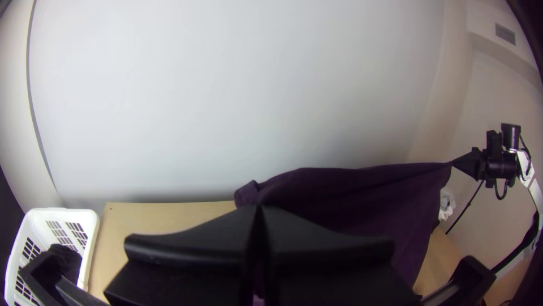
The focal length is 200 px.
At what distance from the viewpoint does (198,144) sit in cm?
54.9

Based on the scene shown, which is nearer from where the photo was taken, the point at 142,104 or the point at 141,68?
the point at 141,68

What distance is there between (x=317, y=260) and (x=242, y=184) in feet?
2.08

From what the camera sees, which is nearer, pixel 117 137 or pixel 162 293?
pixel 162 293

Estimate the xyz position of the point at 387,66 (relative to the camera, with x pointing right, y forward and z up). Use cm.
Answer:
(48.2, 55.3, 33.7)

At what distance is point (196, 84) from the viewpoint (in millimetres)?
459

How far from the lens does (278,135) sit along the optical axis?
599mm

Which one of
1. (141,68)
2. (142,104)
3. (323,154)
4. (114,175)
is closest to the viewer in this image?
(141,68)

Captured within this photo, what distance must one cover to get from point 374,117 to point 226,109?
0.56 metres

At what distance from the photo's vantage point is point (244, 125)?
0.55 meters

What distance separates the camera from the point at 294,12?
0.41 metres

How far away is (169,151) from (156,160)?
5.5 centimetres

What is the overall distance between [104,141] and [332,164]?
2.651ft

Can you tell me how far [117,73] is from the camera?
380mm

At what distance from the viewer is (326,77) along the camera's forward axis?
0.53 metres

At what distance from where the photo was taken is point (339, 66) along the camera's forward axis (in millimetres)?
519

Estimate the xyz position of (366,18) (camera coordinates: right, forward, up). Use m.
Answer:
(0.358, 0.446, 0.453)
